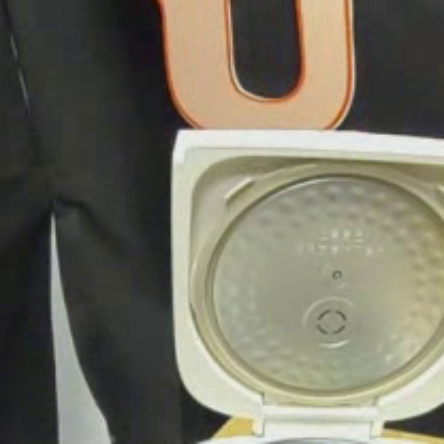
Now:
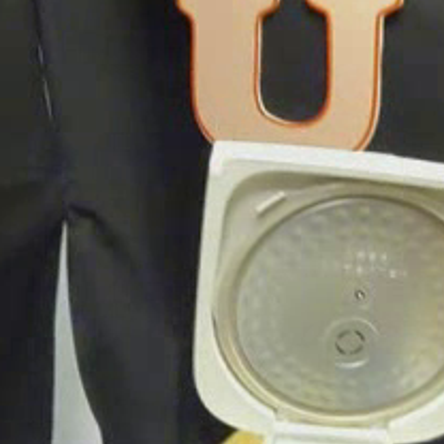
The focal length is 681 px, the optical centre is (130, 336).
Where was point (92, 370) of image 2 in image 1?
[92, 358]
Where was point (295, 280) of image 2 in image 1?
[270, 264]
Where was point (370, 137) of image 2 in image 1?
[348, 109]
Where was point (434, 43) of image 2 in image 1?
[405, 11]
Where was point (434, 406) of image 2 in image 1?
[423, 380]
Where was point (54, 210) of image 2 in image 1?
[41, 202]
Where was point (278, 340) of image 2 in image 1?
[258, 324]
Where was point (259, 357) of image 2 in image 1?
[240, 342]
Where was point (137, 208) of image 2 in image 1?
[125, 193]
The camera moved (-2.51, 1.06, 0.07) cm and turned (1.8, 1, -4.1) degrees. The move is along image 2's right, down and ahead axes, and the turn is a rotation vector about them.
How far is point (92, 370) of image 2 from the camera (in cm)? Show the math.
Same point in image 1: (92, 358)
Lens distortion: too large to triangulate
Depth by eye ≈ 123.0 cm
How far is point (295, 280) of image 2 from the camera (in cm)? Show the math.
Same point in image 1: (270, 264)
Lens distortion: too large to triangulate
Depth by eye ≈ 49.6 cm
